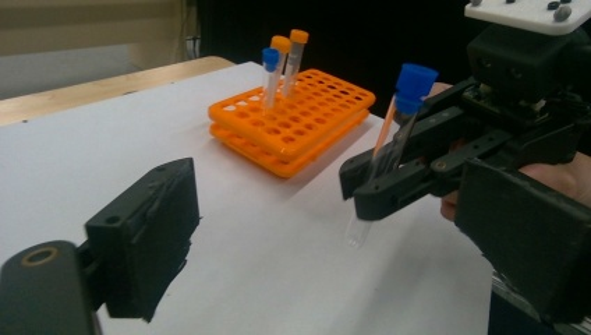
Query: A person stands in front of the camera, facing it. Which of their hands, left or right, is nearer to the blue cap near 417,76?
1. left
2. right
Result: 1
Query: If the camera swivels sideways, in which direction, left or right, does the blue cap near 417,76 get centred before it is lost?
1. left
2. right
Result: 2
